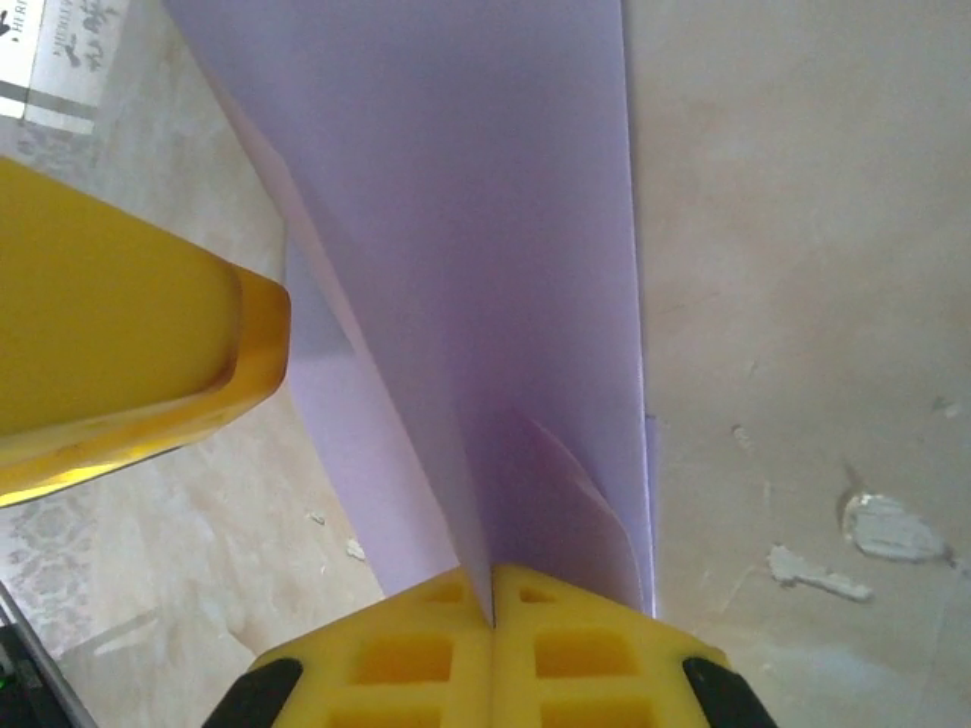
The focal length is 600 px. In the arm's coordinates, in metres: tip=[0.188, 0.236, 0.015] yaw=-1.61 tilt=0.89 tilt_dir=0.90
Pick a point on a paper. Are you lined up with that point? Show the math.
Paper: pixel (446, 135)
Going straight down, the gripper lands at: (519, 585)
Error right in the picture ~ -0.014 m
Error up in the picture ~ 0.078 m
Picture right, in the arm's axes = (cos(yaw), sin(yaw)) = (cos(-1.61), sin(-1.61)) = (-0.039, -0.999)
Picture up, in the arm's axes = (-sin(yaw), cos(yaw)) = (0.999, -0.039)
Move = error right * picture right + error up * picture up = -0.014 * (-0.039, -0.999) + 0.078 * (0.999, -0.039) = (0.078, 0.011) m
New position = tip + move = (0.188, 0.236) + (0.078, 0.011) = (0.266, 0.247) m
Distance to move = sqrt(0.078**2 + 0.011**2) = 0.079 m
Lined up (within 0.02 m)? 0.079 >= 0.02, so no
